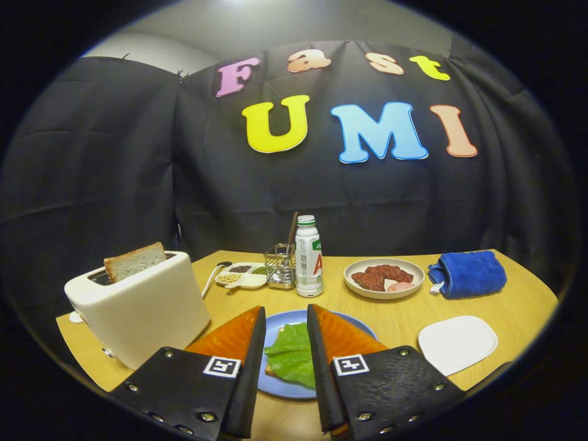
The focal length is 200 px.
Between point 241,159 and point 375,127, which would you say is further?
point 241,159

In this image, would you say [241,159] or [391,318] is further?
[241,159]

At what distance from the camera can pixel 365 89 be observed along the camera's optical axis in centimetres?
61.9

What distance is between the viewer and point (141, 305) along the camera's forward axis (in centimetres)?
16.7

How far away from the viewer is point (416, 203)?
63.8 cm

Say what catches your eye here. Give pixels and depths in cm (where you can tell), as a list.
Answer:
- green cap (306, 220): 41.1 cm
- flat green lettuce leaf (291, 355): 20.6 cm
- cream-white two-slot toaster (141, 309): 16.5 cm
- round blue plate (279, 387)
- folded blue towel (468, 274)
- white rounded-square tray (458, 343)

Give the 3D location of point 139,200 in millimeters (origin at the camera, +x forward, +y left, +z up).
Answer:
(694, 702, 110)

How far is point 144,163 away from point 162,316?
0.86m

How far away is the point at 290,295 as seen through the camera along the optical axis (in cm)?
43.9

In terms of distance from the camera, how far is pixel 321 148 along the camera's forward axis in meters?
0.73

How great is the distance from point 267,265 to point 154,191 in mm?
729

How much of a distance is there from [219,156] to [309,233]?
0.66 m

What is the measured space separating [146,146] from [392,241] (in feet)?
3.93

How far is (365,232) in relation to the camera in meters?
0.71

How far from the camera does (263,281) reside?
491mm

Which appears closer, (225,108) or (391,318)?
(391,318)

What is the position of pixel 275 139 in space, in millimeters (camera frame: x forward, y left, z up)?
(768, 73, 394)

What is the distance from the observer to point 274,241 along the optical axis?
821 millimetres
